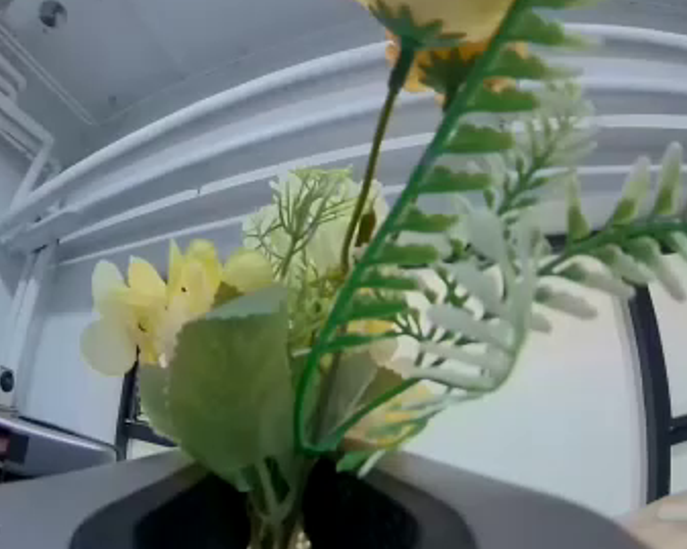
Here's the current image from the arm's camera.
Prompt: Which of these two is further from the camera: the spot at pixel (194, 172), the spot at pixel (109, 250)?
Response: spot at pixel (109, 250)

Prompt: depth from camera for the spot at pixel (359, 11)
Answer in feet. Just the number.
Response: 5.0

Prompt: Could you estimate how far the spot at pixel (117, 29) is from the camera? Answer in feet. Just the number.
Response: 4.2

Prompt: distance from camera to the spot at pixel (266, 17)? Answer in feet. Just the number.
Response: 4.8

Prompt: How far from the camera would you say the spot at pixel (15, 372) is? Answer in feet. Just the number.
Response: 3.8

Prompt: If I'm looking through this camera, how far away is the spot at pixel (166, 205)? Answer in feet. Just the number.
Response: 4.3

